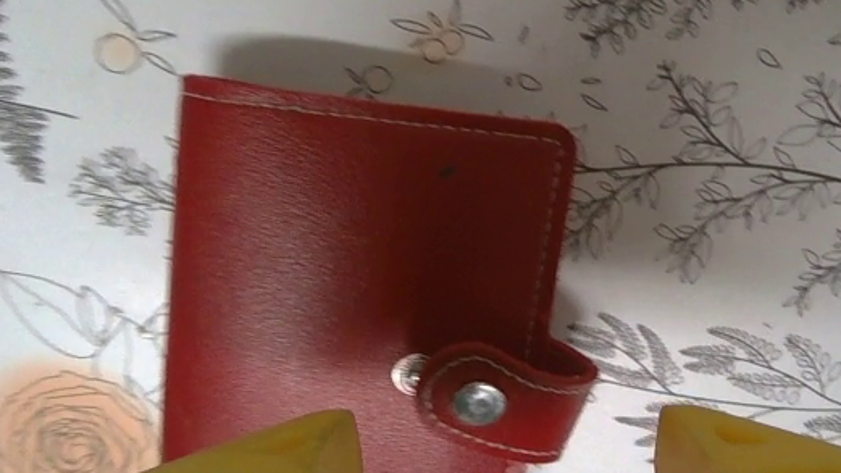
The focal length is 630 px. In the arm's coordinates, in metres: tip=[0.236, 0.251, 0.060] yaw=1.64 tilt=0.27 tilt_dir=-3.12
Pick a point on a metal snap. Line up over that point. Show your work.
Metal snap: at (481, 406)
Spot straight below the gripper: (506, 377)
Offset right in the image: about -0.004 m
Offset up in the image: about -0.006 m
Image right, in the arm's axes = (cos(yaw), sin(yaw)) = (cos(1.64), sin(1.64)) = (-0.069, 0.998)
Image up, in the arm's axes = (-sin(yaw), cos(yaw)) = (-0.998, -0.069)
Move = offset right * image right + offset up * image up = -0.004 * (-0.069, 0.998) + (-0.006) * (-0.998, -0.069) = (0.006, -0.004) m
Target = tip + move = (0.236, 0.251) + (0.006, -0.004) = (0.242, 0.247) m
Distance to move = sqrt(0.006^2 + (-0.004)^2) = 0.007 m
Lined up already (within 0.02 m)? 0.007 < 0.02, so yes
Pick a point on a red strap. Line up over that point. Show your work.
Red strap: at (541, 394)
Spot straight below the gripper: (506, 377)
Offset right in the image: about 0.007 m
Offset up in the image: about -0.005 m
Image right, in the arm's axes = (cos(yaw), sin(yaw)) = (cos(1.64), sin(1.64)) = (-0.069, 0.998)
Image up, in the arm's axes = (-sin(yaw), cos(yaw)) = (-0.998, -0.069)
Move = offset right * image right + offset up * image up = 0.007 * (-0.069, 0.998) + (-0.005) * (-0.998, -0.069) = (0.005, 0.007) m
Target = tip + move = (0.236, 0.251) + (0.005, 0.007) = (0.241, 0.258) m
Distance to move = sqrt(0.005^2 + 0.007^2) = 0.009 m
Lined up already (within 0.02 m)? 0.009 < 0.02, so yes
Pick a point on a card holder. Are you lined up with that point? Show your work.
Card holder: at (370, 244)
Spot straight below the gripper: (506, 377)
Offset right in the image: about -0.024 m
Offset up in the image: about 0.023 m
Image right, in the arm's axes = (cos(yaw), sin(yaw)) = (cos(1.64), sin(1.64)) = (-0.069, 0.998)
Image up, in the arm's axes = (-sin(yaw), cos(yaw)) = (-0.998, -0.069)
Move = offset right * image right + offset up * image up = -0.024 * (-0.069, 0.998) + 0.023 * (-0.998, -0.069) = (-0.021, -0.026) m
Target = tip + move = (0.236, 0.251) + (-0.021, -0.026) = (0.215, 0.225) m
Distance to move = sqrt((-0.021)^2 + (-0.026)^2) = 0.033 m
Lined up (within 0.02 m)? 0.033 >= 0.02, so no
